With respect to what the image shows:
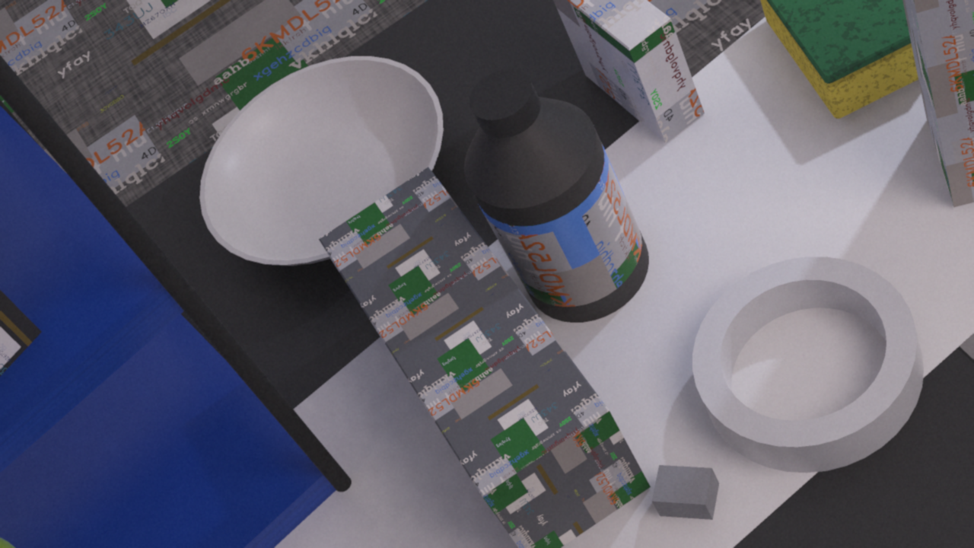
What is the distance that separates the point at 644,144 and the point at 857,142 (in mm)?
115

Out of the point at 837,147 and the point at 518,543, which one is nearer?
the point at 518,543

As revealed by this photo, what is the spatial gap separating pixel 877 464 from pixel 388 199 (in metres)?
0.271

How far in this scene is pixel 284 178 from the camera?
0.966m

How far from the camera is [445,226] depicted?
2.654ft

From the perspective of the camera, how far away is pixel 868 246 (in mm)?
808

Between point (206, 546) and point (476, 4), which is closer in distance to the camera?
point (206, 546)

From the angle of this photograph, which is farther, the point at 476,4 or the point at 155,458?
the point at 476,4

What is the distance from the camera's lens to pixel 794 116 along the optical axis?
871 mm

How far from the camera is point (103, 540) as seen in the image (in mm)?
840

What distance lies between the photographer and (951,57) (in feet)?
2.368

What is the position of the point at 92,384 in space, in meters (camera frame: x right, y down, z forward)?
(-0.165, 0.046, 0.695)

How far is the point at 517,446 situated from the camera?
721 mm

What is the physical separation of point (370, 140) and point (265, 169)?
64 mm

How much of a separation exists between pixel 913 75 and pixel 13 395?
18.56 inches

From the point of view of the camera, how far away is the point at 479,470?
721 mm

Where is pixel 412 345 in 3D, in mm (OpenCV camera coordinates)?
(-35, 34, 773)
